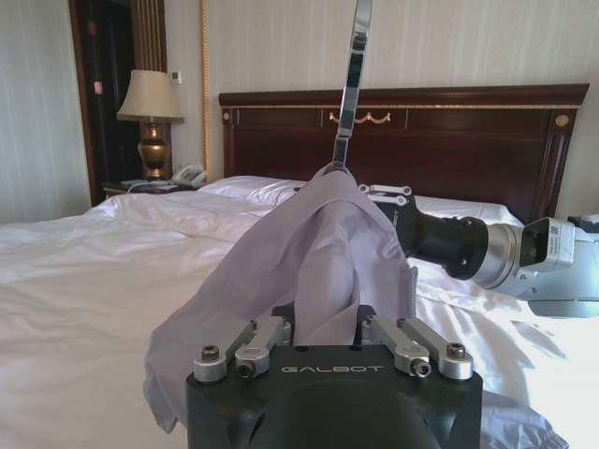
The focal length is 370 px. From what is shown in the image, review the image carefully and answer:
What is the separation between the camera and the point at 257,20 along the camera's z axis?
2254 millimetres

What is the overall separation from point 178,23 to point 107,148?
59.33 inches

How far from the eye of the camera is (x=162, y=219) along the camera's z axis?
1.447 metres

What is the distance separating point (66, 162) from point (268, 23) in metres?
2.355

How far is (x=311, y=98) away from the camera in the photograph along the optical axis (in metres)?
2.104

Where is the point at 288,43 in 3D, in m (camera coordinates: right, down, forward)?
(-0.076, -1.108, 2.183)

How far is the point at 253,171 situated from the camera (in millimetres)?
2453

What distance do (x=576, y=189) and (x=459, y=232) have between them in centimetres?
160.8

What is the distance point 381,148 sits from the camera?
1.986 meters

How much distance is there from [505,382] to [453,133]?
4.793ft

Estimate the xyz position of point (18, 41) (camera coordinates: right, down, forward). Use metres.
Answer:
(-2.256, -1.498, 2.917)

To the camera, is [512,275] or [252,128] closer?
[512,275]

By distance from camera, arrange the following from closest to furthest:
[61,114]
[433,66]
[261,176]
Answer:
[433,66] → [261,176] → [61,114]

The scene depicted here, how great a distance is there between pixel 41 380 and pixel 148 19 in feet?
9.436

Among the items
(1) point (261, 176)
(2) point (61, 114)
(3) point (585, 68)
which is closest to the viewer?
(3) point (585, 68)

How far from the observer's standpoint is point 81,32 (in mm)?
3183

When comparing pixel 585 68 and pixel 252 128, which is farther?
pixel 252 128

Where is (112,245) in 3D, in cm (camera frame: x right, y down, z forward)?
(-60.8, 5.2, 118.3)

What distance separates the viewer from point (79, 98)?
3.359 m

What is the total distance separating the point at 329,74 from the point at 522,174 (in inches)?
44.92

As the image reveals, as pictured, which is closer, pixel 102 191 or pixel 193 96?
pixel 193 96

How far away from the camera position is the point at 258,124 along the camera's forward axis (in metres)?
2.345

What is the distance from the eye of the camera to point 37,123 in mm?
3121
